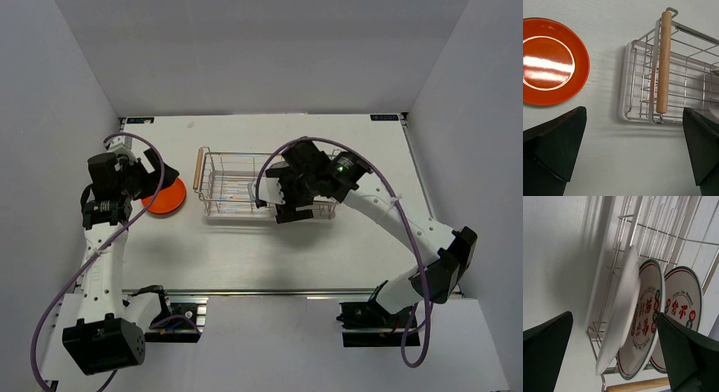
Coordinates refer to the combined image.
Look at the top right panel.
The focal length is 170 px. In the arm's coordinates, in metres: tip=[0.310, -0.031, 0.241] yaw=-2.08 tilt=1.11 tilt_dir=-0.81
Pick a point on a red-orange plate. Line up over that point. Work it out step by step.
Red-orange plate: pixel (543, 60)
Going straight down, the gripper lands at: (578, 113)
Offset right in the picture: about -0.070 m
Offset up in the picture: about 0.095 m
Picture right, in the arm's axes = (cos(yaw), sin(yaw)) = (cos(-2.08), sin(-2.08)) = (-0.487, -0.873)
Picture up, in the arm's axes = (-sin(yaw), cos(yaw)) = (0.873, -0.487)
Move = offset right * picture right + offset up * picture up = -0.070 * (-0.487, -0.873) + 0.095 * (0.873, -0.487) = (0.117, 0.015) m
Goal = tip + move = (0.310, -0.031) + (0.117, 0.015) = (0.427, -0.016) m
Length of the move = sqrt(0.117^2 + 0.015^2) = 0.118 m
Lined up before moving (within 0.02 m)? 0.118 >= 0.02, so no
